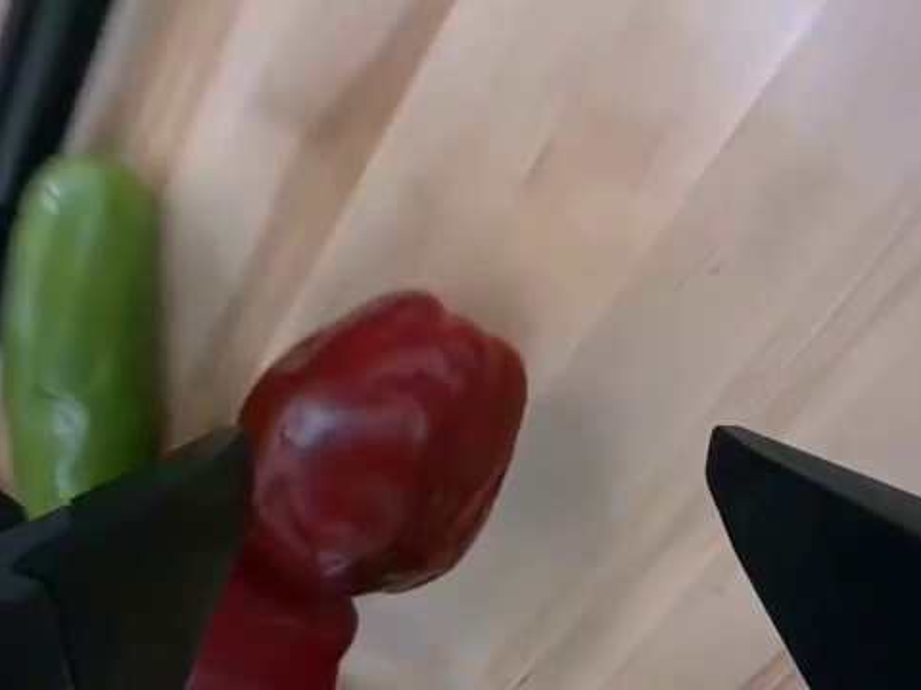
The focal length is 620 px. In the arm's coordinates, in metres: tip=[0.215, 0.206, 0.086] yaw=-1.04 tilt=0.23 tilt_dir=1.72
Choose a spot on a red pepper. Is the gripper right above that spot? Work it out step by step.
Red pepper: at (382, 411)
Spot straight below the gripper: (516, 370)
Error right in the picture ≈ -0.027 m
Error up in the picture ≈ -0.003 m
Picture right, in the arm's axes = (cos(yaw), sin(yaw)) = (cos(-1.04), sin(-1.04)) = (0.506, -0.862)
Picture up, in the arm's axes = (-sin(yaw), cos(yaw)) = (0.862, 0.506)
Move = error right * picture right + error up * picture up = -0.027 * (0.506, -0.862) + (-0.003) * (0.862, 0.506) = (-0.016, 0.022) m
Goal = tip + move = (0.215, 0.206) + (-0.016, 0.022) = (0.199, 0.228) m
Distance to move = sqrt((-0.016)^2 + 0.022^2) = 0.027 m
Lined up (within 0.02 m)? 0.027 >= 0.02, so no
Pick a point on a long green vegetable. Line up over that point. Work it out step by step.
Long green vegetable: at (79, 298)
Spot straight below the gripper: (516, 370)
Error right in the picture ≈ -0.132 m
Error up in the picture ≈ 0.014 m
Picture right, in the arm's axes = (cos(yaw), sin(yaw)) = (cos(-1.04), sin(-1.04)) = (0.506, -0.862)
Picture up, in the arm's axes = (-sin(yaw), cos(yaw)) = (0.862, 0.506)
Move = error right * picture right + error up * picture up = -0.132 * (0.506, -0.862) + 0.014 * (0.862, 0.506) = (-0.055, 0.121) m
Goal = tip + move = (0.215, 0.206) + (-0.055, 0.121) = (0.160, 0.327) m
Distance to move = sqrt((-0.055)^2 + 0.121^2) = 0.133 m
Lined up before moving (within 0.02 m)? 0.133 >= 0.02, so no
